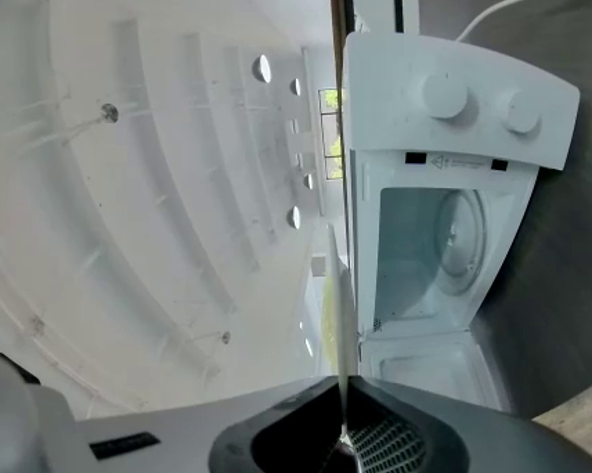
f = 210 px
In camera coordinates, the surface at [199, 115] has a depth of 405 centimetres.
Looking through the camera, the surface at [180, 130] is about 360 centimetres away.
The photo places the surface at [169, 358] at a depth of 270 centimetres.
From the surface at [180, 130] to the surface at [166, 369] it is 386 centimetres.
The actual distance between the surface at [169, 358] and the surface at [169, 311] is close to 71 centimetres.
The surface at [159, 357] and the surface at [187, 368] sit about 62 centimetres from each other.
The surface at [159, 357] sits 255 centimetres from the camera.
